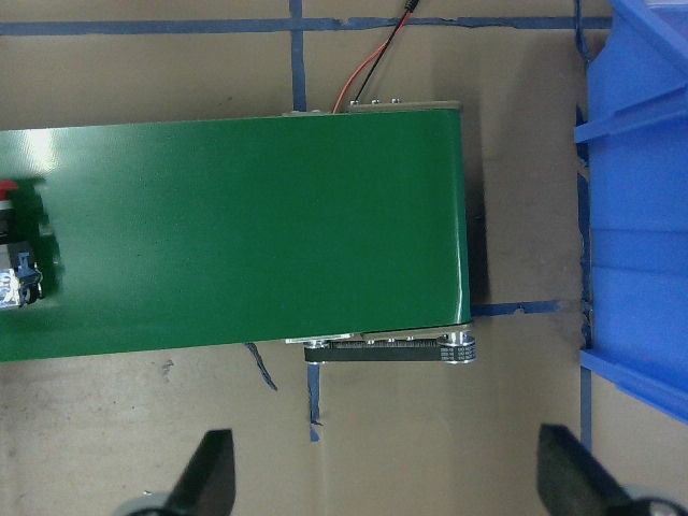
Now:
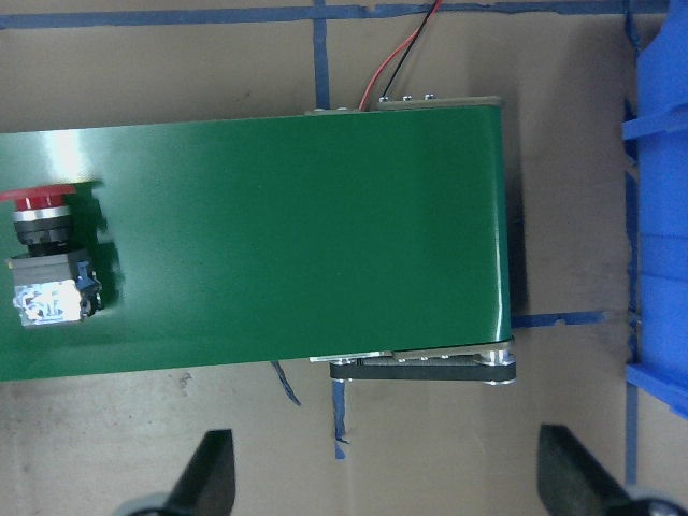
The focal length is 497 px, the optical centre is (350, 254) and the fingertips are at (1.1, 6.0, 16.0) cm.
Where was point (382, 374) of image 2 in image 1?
[353, 357]
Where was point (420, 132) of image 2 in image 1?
[388, 133]
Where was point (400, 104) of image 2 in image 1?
[369, 107]
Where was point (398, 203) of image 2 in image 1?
[366, 196]
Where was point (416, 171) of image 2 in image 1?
[383, 167]
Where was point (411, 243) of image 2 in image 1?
[378, 232]
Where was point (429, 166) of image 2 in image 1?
[395, 162]
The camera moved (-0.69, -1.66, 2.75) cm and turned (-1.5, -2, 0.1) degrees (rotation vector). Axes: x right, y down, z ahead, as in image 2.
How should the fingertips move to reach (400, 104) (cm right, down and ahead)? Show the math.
In image 1: (369, 107)
Lens distortion: small
Without the rotation = (369, 107) rotated by (1.5, 2, -0.1) degrees = (386, 92)
Parallax in x = 386 - 400 = -14 px
Pixels from centre = 386 - 350 = 36 px
Depth = (focal length × move right - pixels from centre × move ahead) / parallax = (497 × (-0.69) - 36 × 2.75) / (-14) = (-342.93 - 99) / (-14) = -441.93 / (-14) = 31.6 cm
Right of the camera = (x - centre x) × depth / focal length = (400 - 350) × 31.6 / 497 = 3.2 cm
Down from the camera = (y - centre y) × depth / focal length = (104 - 254) × 31.6 / 497 = -9.5 cm
Offset = (right, down, depth) - fingertips = (3.2, -9.5, 31.6) - (1.1, 6.0, 16.0) = (2.1, -15.5, 15.6) cm
Between the fingers? no
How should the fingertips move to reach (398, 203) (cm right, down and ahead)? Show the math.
In image 1: (366, 196)
Lens distortion: small
Without the rotation = (366, 196) rotated by (1.5, 2, -0.1) degrees = (383, 183)
Parallax in y = 183 - 203 = -20 px
Pixels from centre = 183 - 254 = -71 px
Depth = (focal length × move down - pixels from centre × move ahead) / parallax = (497 × (-1.66) - (-71) × 2.75) / (-20) = (-825.02 - (-195.25)) / (-20) = -629.77 / (-20) = 31.5 cm
Right of the camera = (x - centre x) × depth / focal length = (398 - 350) × 31.5 / 497 = 3.0 cm
Down from the camera = (y - centre y) × depth / focal length = (203 - 254) × 31.5 / 497 = -3.2 cm
Offset = (right, down, depth) - fingertips = (3.0, -3.2, 31.5) - (1.1, 6.0, 16.0) = (1.9, -9.2, 15.5) cm
Between the fingers? no
